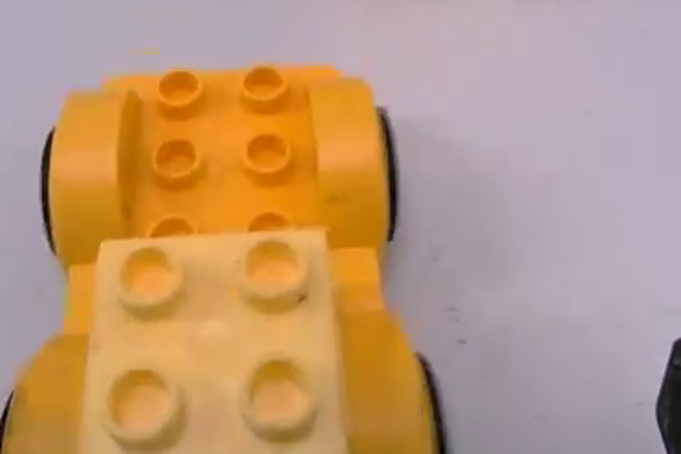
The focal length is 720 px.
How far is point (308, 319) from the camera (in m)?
0.098
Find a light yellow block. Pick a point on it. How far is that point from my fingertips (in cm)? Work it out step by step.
Where the fingertips would meet: pixel (313, 385), depth ≈ 9.5 cm
Light yellow block: pixel (209, 434), depth ≈ 8.7 cm
Ahead = object depth - fingertip depth = 8.7 - 9.5 = -0.8 cm
Right of the fingertips ≈ -1.3 cm
Down from the fingertips ≈ 0.3 cm
Total distance = sqrt(ahead^2 + right^2 + down^2) = sqrt((-0.8)^2 + (-1.3)^2 + 0.3^2) = 1.6 cm
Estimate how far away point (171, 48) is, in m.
0.182
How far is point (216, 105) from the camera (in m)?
0.140
